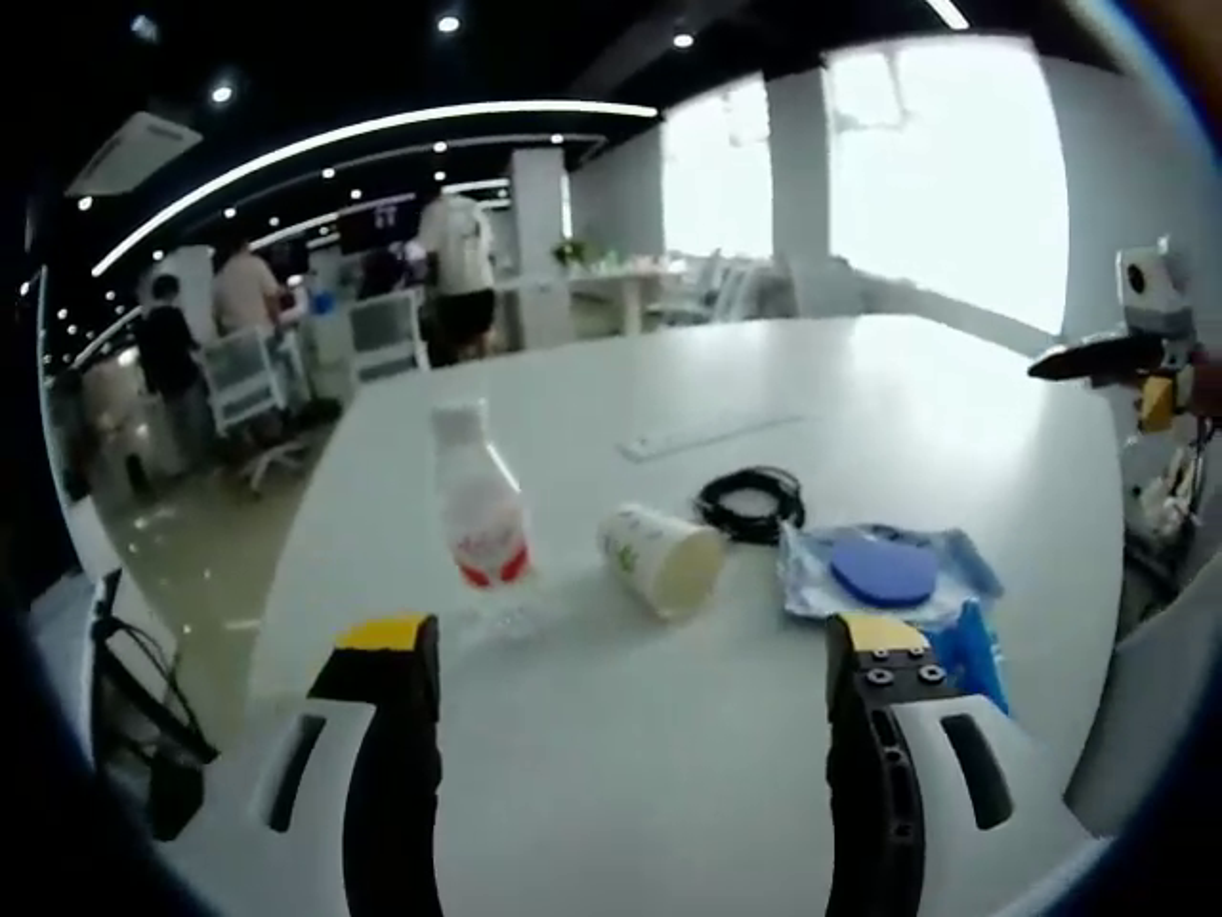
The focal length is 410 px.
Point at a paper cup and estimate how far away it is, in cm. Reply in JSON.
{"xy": [661, 558], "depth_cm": 25.7}
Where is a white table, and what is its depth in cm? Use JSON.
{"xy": [631, 765], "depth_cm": 17.8}
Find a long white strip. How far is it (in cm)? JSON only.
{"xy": [707, 436], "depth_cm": 53.0}
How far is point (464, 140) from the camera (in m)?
3.60
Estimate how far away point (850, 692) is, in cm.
7.1
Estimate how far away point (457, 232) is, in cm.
206.6
